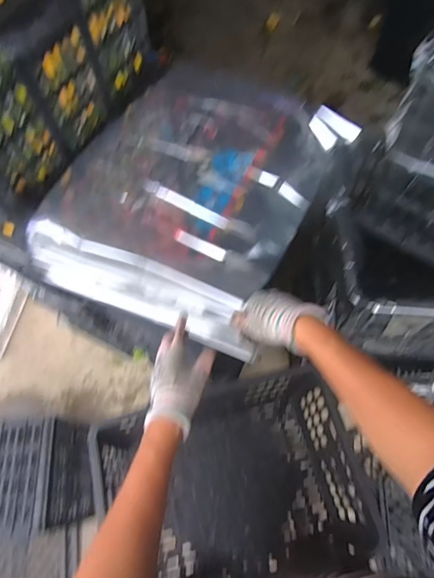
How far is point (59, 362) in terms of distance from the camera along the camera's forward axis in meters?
1.47

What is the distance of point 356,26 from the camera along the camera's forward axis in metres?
2.10

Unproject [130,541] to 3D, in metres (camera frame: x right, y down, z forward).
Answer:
(-0.080, 0.235, 0.353)

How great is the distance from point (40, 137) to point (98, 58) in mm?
185

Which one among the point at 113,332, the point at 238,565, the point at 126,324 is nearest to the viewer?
the point at 238,565

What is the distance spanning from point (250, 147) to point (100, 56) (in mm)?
321

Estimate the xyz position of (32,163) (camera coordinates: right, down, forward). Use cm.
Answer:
(-32.7, -22.3, 67.2)

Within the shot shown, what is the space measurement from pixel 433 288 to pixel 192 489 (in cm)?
74.0

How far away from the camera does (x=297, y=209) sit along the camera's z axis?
28.18 inches

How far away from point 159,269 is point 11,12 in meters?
0.41

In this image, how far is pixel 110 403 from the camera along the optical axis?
138.9 centimetres

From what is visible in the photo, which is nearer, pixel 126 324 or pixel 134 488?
pixel 134 488

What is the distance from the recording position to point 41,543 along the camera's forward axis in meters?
1.20

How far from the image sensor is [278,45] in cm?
221.0

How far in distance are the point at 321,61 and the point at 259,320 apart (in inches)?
88.43

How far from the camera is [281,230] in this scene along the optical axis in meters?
0.68

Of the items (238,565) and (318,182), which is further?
(238,565)

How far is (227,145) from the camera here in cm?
73.7

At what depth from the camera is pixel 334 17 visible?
7.320 ft

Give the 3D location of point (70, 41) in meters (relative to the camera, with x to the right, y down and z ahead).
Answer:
(-0.243, -0.410, 0.627)

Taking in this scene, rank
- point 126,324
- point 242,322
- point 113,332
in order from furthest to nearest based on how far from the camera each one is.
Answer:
point 113,332, point 126,324, point 242,322

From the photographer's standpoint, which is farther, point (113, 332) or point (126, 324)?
point (113, 332)

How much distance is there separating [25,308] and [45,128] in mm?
1067
